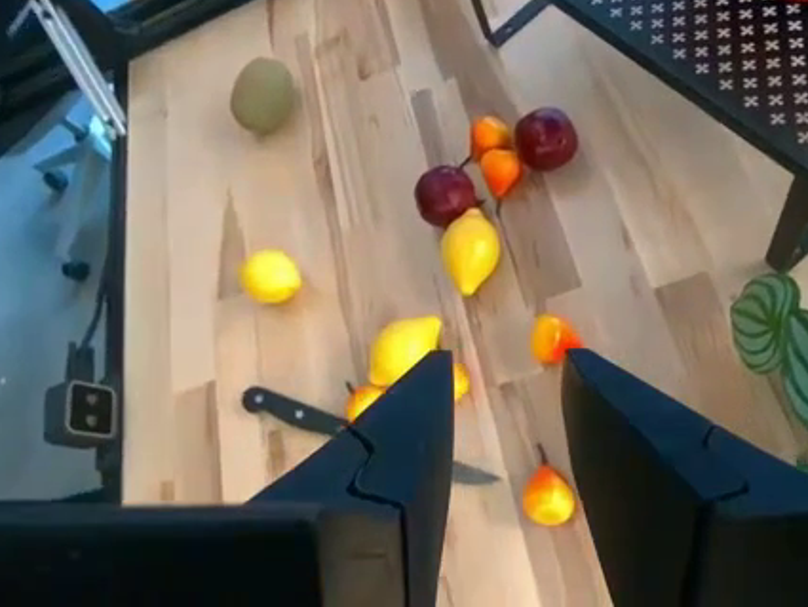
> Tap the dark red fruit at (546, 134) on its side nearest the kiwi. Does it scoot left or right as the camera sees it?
Right.
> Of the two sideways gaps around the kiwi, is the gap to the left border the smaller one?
Yes.
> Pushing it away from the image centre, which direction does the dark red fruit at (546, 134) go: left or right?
Right.
